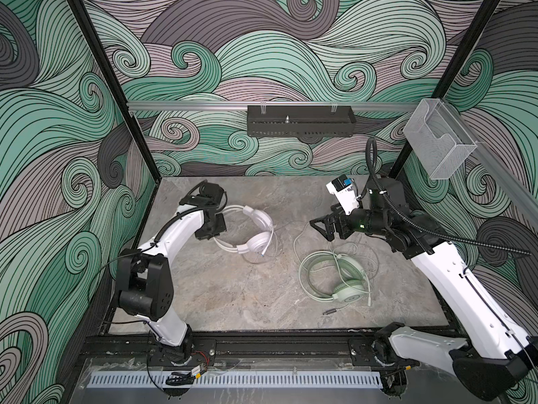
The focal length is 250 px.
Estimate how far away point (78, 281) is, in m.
0.753
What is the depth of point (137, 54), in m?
0.854
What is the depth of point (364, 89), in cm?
95.4
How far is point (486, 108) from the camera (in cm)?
76.3
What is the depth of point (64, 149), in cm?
70.1
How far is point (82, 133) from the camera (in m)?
0.777
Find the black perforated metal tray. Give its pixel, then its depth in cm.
(285, 121), 93.0 cm
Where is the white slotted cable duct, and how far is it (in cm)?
(146, 379), 70.7 cm
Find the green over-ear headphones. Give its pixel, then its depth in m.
(350, 290), 0.778 m
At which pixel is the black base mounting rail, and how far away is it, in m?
(138, 349), 0.753 m
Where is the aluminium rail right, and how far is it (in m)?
(532, 197), 0.623 m
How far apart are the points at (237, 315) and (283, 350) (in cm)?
17.9
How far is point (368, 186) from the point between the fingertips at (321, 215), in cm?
19.6
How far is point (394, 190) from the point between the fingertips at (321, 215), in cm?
23.5
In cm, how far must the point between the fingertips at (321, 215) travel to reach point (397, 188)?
23.8
